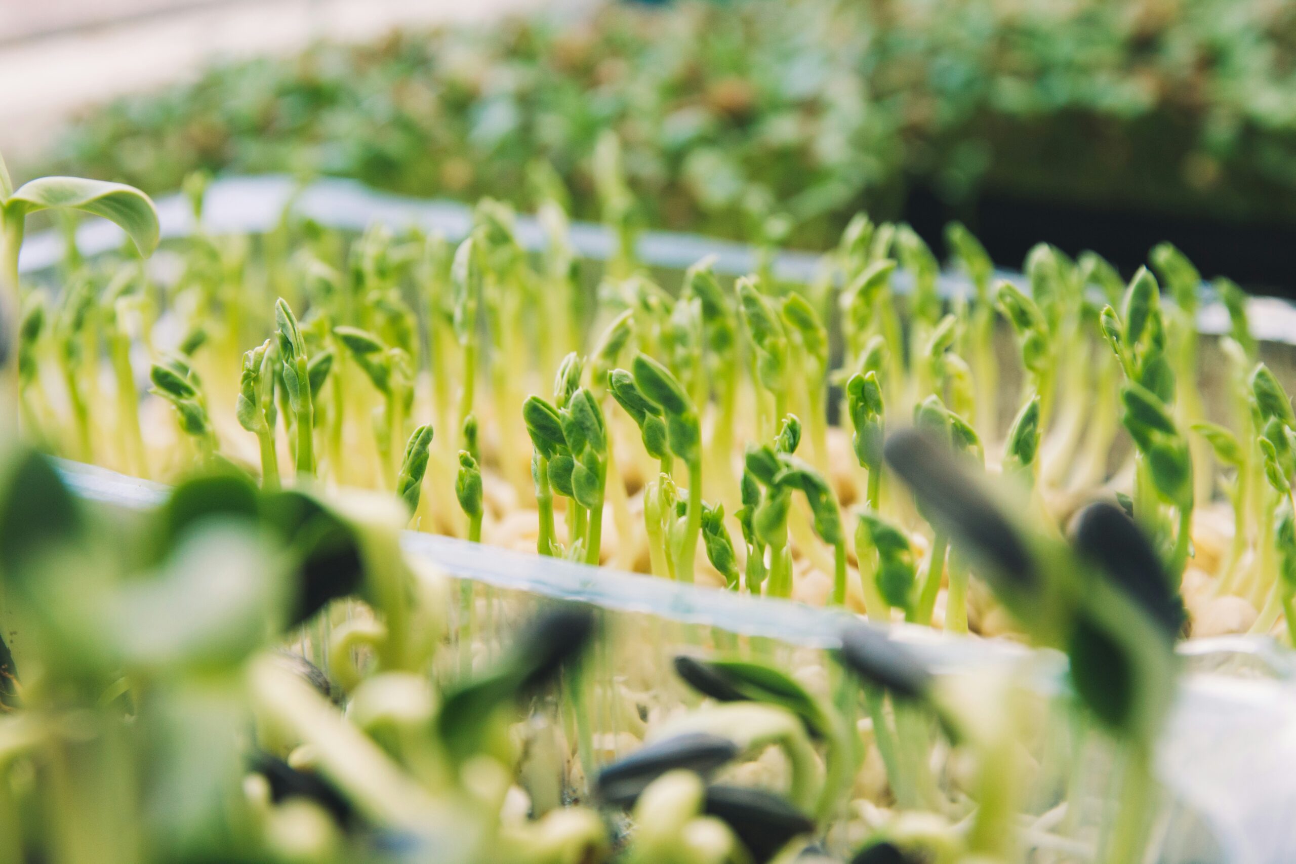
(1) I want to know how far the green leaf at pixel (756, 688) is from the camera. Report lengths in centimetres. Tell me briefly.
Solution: Looks like 14.7 cm.
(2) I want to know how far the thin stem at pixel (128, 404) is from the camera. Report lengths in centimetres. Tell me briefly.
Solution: Maybe 25.1 cm.
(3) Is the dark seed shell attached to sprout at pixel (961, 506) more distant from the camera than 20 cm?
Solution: Nope
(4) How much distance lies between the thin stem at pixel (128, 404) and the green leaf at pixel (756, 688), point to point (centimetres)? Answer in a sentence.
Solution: I get 14.0 cm.
